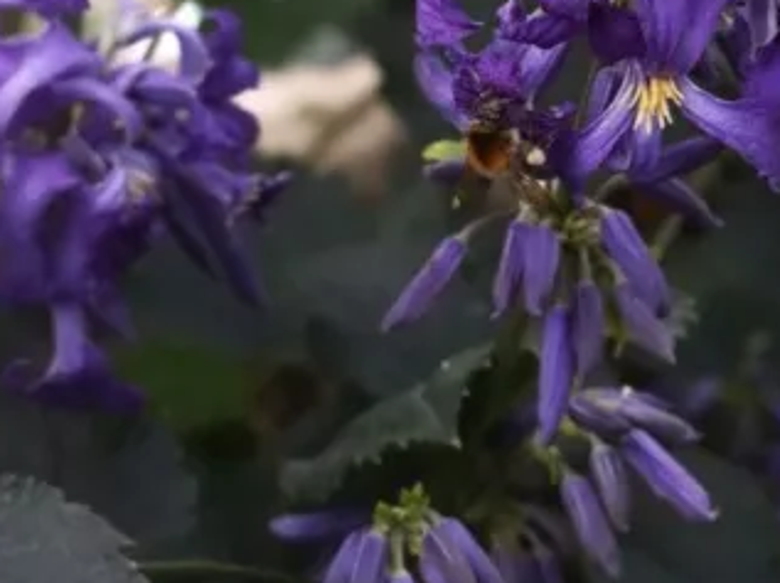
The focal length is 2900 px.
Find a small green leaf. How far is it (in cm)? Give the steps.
Pixel: (390, 429)
Edge pixels: (286, 495), (490, 355)
Apparent span = sqrt((490 - 286)**2 + (495 - 355)**2) = 247 px
Actual span ~ 3.5 cm
Distance from the camera = focal length * actual span / apparent span = 2900 * 3.5 / 247 = 41.1 cm
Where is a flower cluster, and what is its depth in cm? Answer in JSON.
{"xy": [43, 79], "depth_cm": 41.8}
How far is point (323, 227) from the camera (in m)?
0.547
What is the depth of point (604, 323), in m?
0.398
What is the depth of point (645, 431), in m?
0.409
